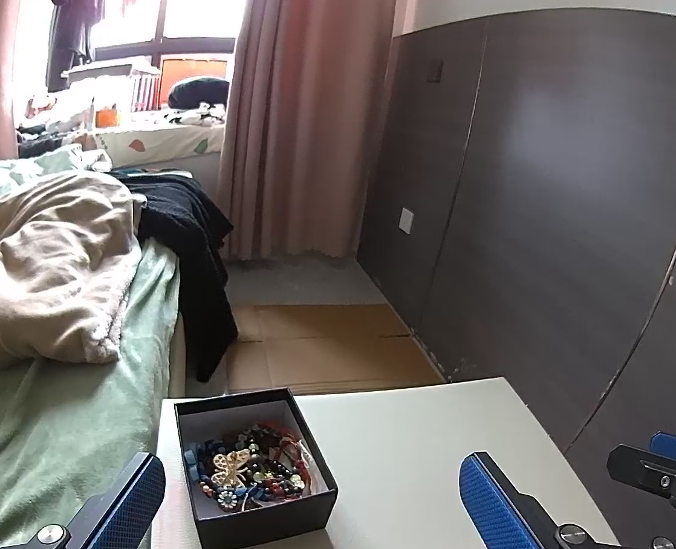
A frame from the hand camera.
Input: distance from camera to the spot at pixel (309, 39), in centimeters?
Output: 134 centimeters.
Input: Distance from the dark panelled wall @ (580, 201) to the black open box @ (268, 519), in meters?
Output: I get 0.85 meters.
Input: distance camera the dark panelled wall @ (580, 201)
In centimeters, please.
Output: The dark panelled wall @ (580, 201) sits about 70 centimeters away.
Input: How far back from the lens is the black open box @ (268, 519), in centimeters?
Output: Depth: 21 centimeters.
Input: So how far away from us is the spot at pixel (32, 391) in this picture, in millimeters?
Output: 299 millimeters from the camera.
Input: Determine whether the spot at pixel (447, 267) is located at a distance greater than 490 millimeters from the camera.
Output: Yes.
